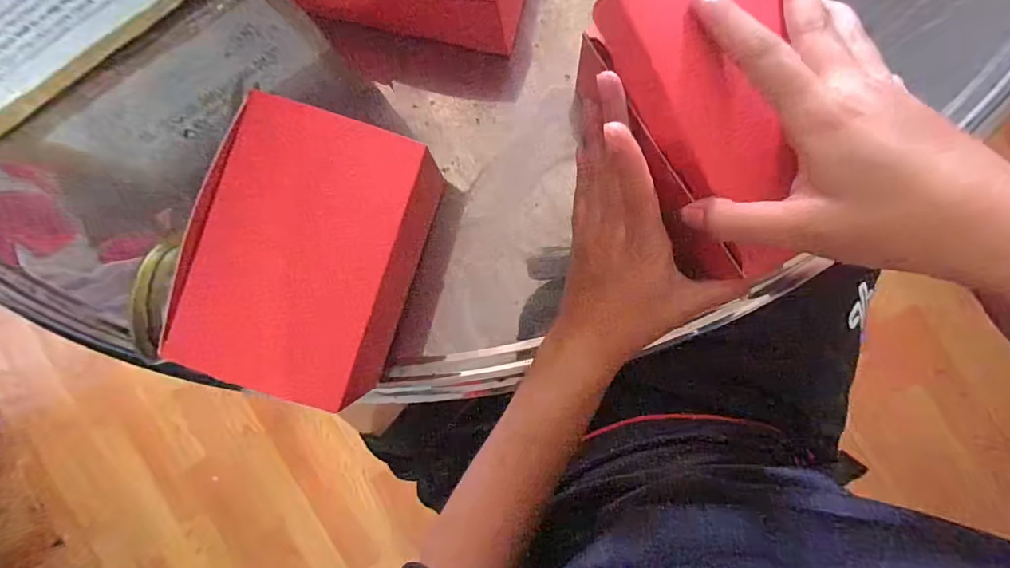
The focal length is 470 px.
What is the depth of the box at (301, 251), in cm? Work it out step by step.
Endpoints: (345, 116), (252, 390)
True size ≈ 16.8 cm
Size in the image = √((345 - 252)² + (390 - 116)²) = 289 px
Depth = focal length × true size / size in the image = 470 × 16.8 / 289 = 27.3 cm
